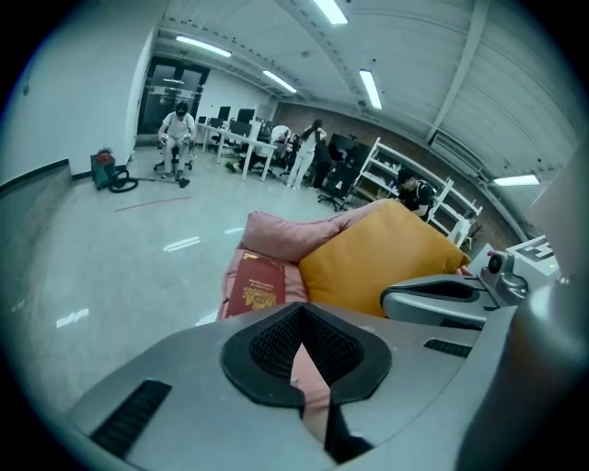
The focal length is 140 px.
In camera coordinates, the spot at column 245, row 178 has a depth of 235.6 cm.
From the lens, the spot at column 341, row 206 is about 316.4 cm away.
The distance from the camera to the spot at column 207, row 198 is 154.5 cm.
